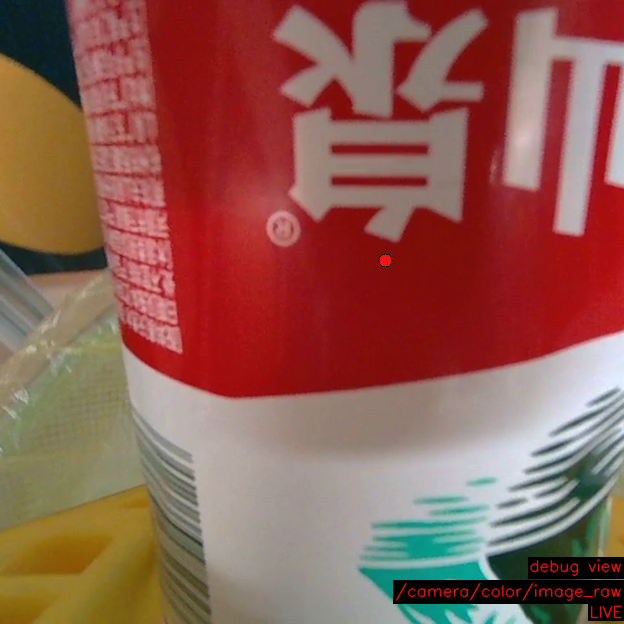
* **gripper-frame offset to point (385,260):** 0 centimeters to the right / 6 centimeters up / 2 centimeters back
